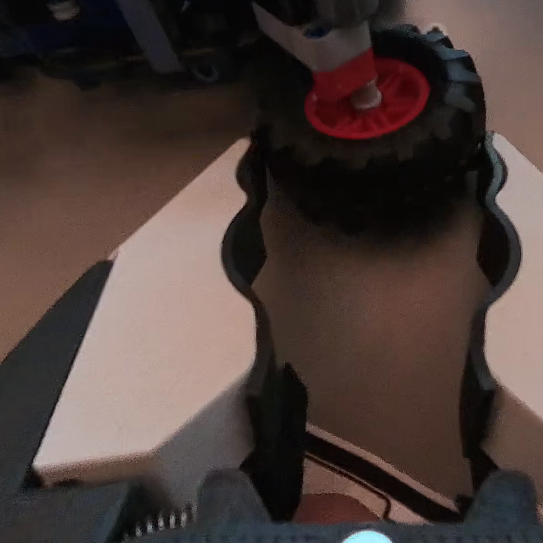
true distance the surface at 276,57 to the surface at 66,460 ... 0.128 m
camera range to the surface at 347,136 ... 0.114 m
farther object (the surface at 66,460 | the surface at 276,57) ... the surface at 276,57
the surface at 530,251 range from camera ... 0.086 m
camera range to the surface at 63,24 ... 0.144 m
the surface at 387,31 vs the surface at 68,150 closest ... the surface at 387,31
